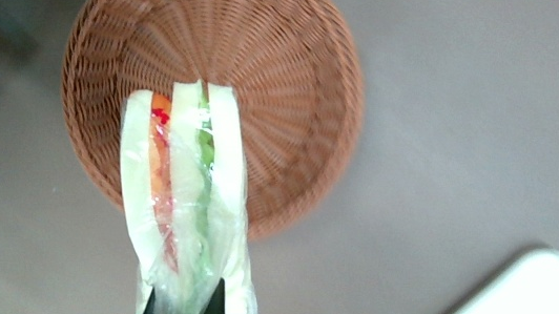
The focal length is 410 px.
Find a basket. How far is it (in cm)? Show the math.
Position in the image: (221, 12)
Edges: (67, 48), (362, 118)
Span in pixels = sqrt((362 - 67)**2 + (118 - 48)**2) = 303 px
Physical span ~ 29.0 cm
Distance from the camera = focal length * physical span / span in pixels = 410 * 29.0 / 303 = 39.2 cm
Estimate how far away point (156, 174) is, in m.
0.146
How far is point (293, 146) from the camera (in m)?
0.436
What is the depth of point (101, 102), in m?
0.434
